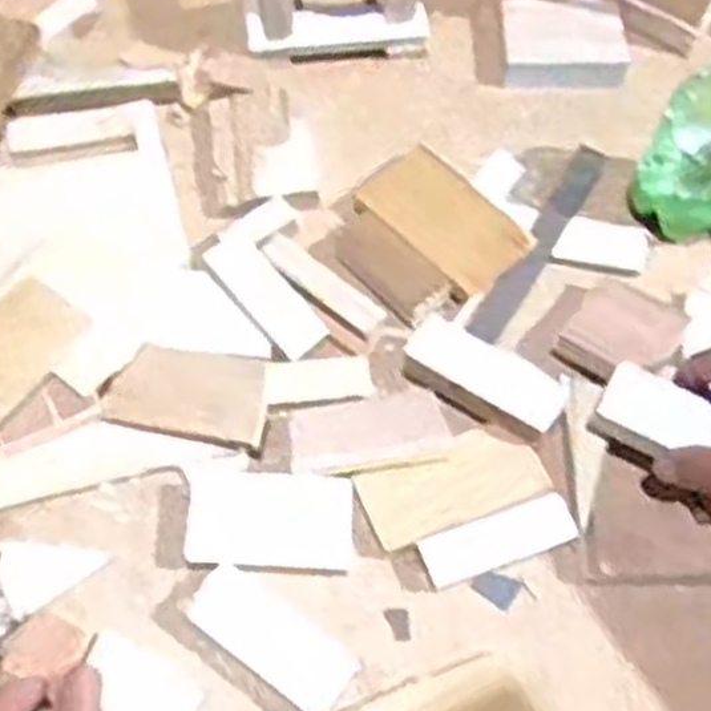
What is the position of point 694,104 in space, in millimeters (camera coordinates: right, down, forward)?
(178, -132, 549)

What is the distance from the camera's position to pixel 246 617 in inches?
17.94

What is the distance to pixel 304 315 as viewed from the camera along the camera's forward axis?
1.745 ft

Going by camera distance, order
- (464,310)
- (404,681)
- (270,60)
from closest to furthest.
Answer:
(404,681), (464,310), (270,60)

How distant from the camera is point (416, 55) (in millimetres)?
628

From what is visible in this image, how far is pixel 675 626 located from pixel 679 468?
0.257 ft

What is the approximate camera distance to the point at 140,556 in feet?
1.591

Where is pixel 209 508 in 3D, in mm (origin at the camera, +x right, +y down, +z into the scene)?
(-71, 74, 477)

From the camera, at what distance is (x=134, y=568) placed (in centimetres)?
48.2

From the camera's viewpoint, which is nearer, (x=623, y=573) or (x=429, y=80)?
(x=623, y=573)

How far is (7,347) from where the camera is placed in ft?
1.627

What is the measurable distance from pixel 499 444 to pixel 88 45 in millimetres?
360

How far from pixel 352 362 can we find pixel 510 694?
0.181 m

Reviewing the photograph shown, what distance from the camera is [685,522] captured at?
48.8 centimetres

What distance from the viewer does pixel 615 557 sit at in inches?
18.68

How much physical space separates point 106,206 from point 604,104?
30.4 centimetres

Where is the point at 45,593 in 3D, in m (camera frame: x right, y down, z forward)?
(-0.149, 0.114, 0.466)

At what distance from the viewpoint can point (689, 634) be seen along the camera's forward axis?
47.9 centimetres

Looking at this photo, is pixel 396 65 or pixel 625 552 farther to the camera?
pixel 396 65

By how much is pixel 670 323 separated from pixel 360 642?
9.16 inches

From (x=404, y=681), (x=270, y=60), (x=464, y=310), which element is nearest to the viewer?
(x=404, y=681)

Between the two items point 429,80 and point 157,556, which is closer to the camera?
point 157,556

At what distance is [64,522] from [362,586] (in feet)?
0.498
